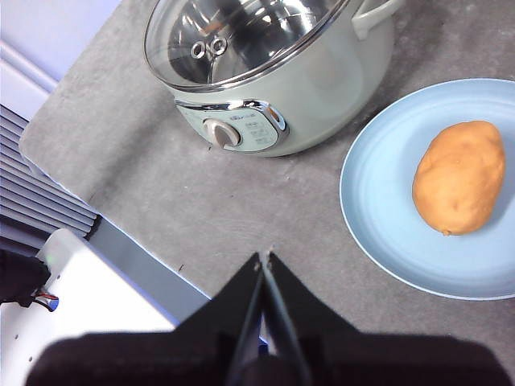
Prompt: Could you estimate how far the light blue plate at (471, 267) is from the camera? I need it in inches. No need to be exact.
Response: 11 in

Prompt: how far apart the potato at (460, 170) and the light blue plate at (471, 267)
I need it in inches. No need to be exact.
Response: 3 in

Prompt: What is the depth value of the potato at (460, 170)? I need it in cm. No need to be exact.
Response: 27 cm

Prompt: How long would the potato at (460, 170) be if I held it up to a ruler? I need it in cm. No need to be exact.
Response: 9 cm

